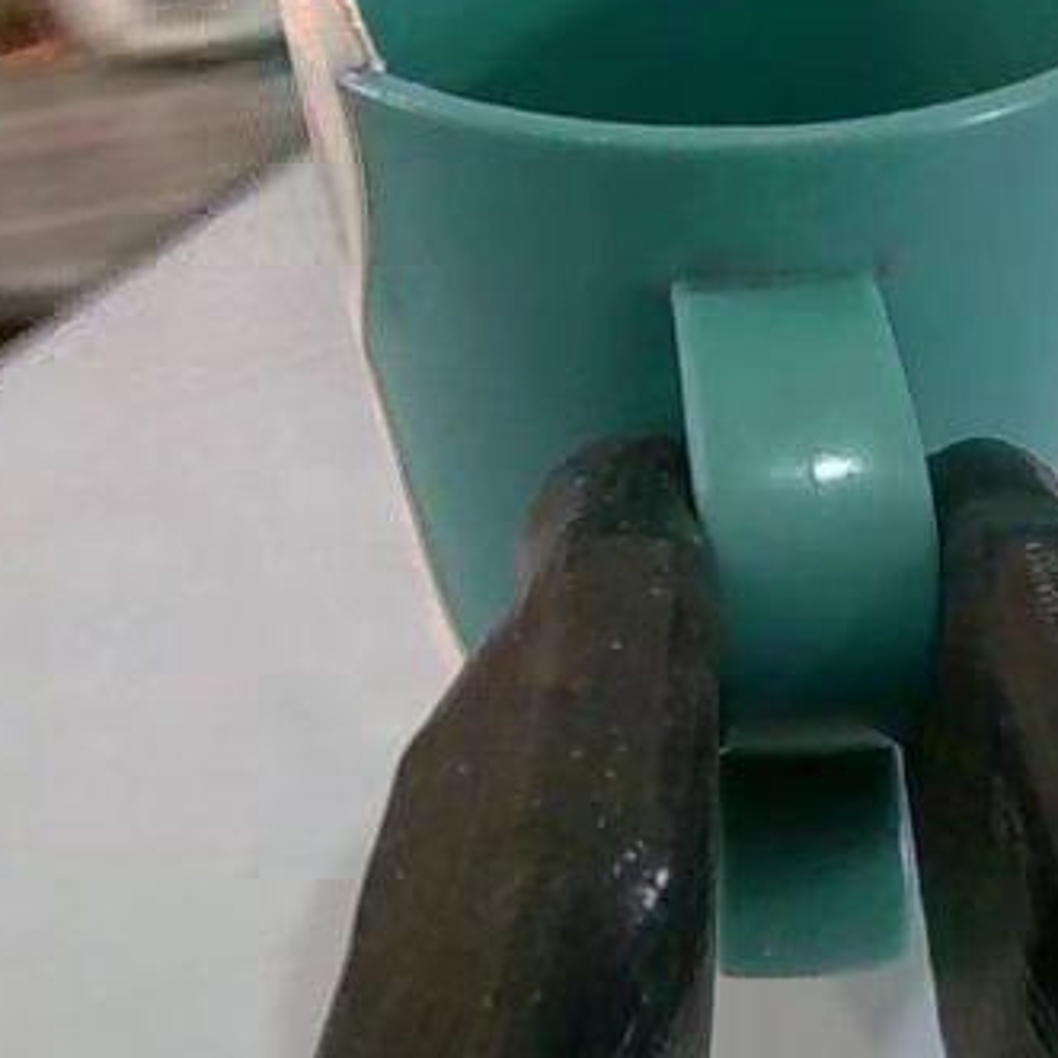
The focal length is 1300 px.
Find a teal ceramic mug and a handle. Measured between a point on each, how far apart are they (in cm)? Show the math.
Teal ceramic mug: pixel (736, 161), depth ~ 8.9 cm
Handle: pixel (800, 417), depth ~ 8.3 cm
Gap in the image plane ~ 1.8 cm
Depth gap = 8.9 - 8.3 = 0.6 cm
Total distance = sqrt(gap in the image plane**2 + depth gap**2) = sqrt(1.8**2 + 0.6**2) = 1.9 cm
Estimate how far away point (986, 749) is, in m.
0.07
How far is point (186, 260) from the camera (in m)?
0.54
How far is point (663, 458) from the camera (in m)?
0.09
